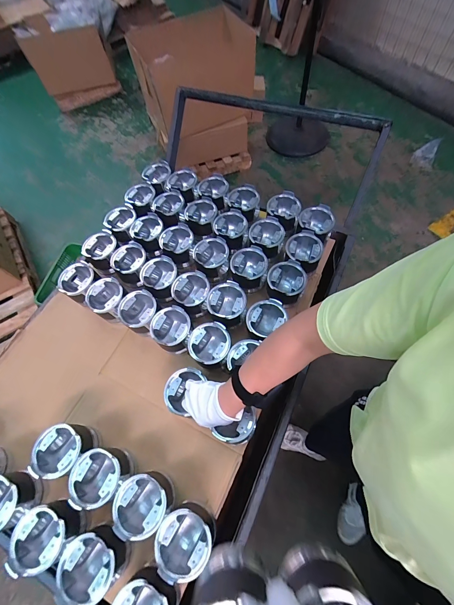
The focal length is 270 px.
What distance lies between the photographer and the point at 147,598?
0.493 meters

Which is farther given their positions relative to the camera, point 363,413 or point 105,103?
point 105,103

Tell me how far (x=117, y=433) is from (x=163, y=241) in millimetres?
505

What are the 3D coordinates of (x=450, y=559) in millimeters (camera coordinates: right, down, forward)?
(155, 178, 190)

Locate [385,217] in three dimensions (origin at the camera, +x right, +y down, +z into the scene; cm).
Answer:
(93.1, -49.7, 160.9)

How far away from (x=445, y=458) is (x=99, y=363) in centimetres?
73.4

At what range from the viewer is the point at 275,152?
1858 millimetres

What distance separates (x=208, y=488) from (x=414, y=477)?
48.8 centimetres

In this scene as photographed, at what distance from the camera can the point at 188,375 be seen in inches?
24.16

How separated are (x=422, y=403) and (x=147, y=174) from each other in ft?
3.173

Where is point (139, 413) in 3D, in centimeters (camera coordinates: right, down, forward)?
(-21.3, 27.0, 66.6)

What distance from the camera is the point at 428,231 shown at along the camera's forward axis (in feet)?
5.184

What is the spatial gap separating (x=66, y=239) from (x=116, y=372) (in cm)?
128.6

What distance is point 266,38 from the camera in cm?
196.0

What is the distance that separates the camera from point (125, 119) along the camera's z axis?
2.104 m

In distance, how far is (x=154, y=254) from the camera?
2.778 feet

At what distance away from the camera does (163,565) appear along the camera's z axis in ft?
1.537

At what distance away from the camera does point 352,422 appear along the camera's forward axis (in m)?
0.478

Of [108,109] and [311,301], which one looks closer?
[311,301]

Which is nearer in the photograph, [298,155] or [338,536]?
[338,536]

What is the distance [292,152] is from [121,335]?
172.1 centimetres

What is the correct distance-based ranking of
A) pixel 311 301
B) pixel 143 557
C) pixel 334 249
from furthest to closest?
pixel 334 249 → pixel 311 301 → pixel 143 557

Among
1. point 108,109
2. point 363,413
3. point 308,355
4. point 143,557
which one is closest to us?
point 308,355
